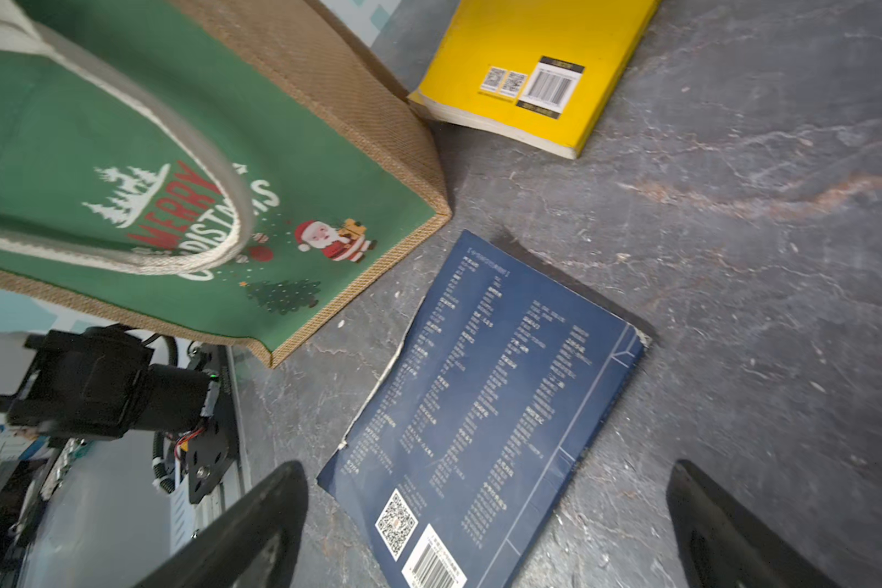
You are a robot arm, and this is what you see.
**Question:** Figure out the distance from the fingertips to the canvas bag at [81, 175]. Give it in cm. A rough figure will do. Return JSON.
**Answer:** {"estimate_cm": 28}

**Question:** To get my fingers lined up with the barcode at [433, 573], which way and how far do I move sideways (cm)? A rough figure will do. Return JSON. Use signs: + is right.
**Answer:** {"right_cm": -3}

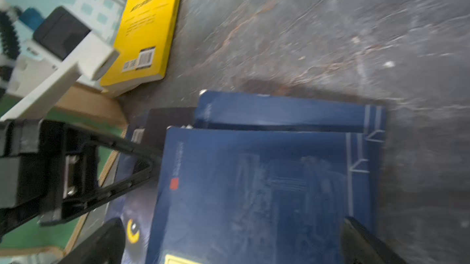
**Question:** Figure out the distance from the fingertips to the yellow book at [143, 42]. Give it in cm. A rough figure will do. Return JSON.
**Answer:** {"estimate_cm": 36}

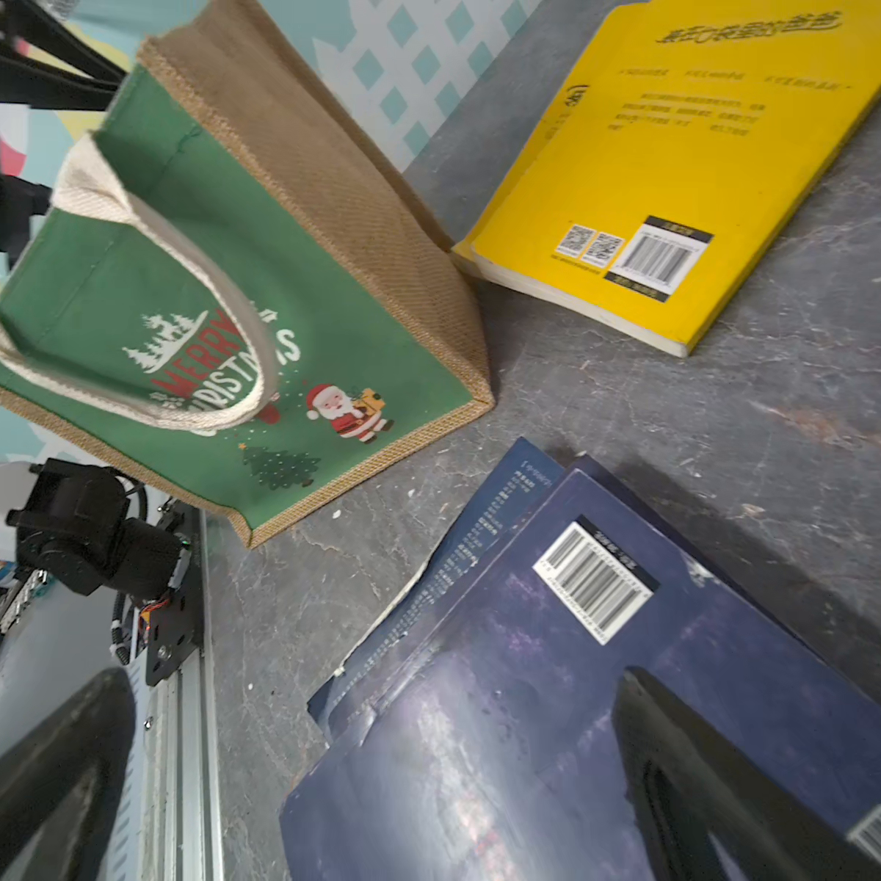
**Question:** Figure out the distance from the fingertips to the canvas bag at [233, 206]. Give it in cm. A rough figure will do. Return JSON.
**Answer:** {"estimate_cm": 21}

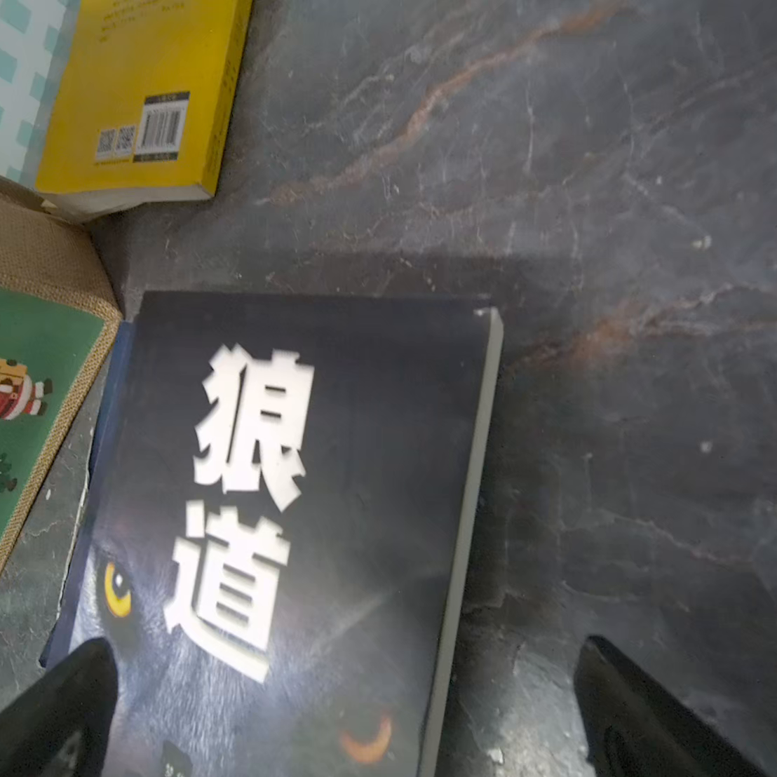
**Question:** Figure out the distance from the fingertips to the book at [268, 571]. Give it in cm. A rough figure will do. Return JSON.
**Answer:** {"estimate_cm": 5}

